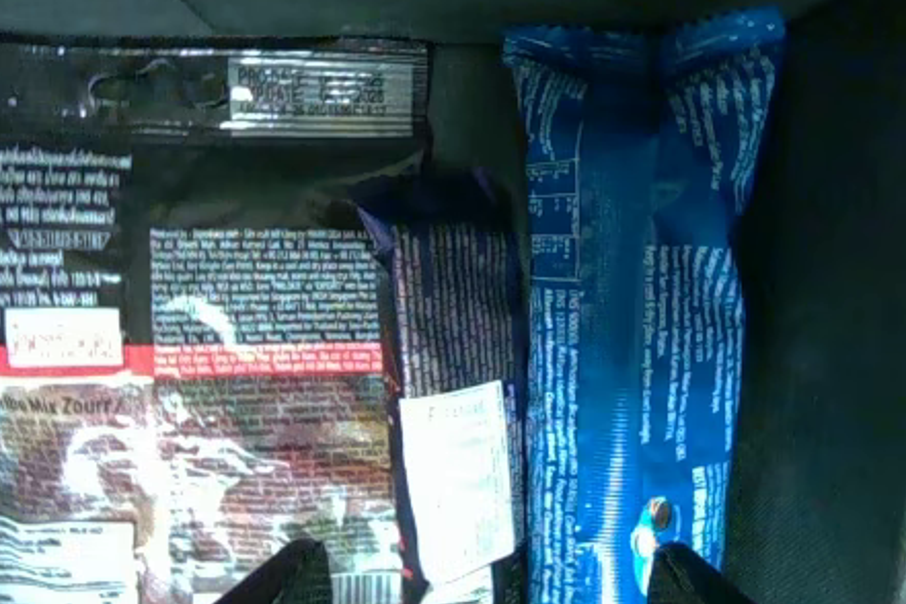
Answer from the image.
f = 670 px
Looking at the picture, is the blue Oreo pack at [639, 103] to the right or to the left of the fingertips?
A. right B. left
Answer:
A
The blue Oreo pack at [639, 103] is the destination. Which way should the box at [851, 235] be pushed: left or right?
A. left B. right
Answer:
A
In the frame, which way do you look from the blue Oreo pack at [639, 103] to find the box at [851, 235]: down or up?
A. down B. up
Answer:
A
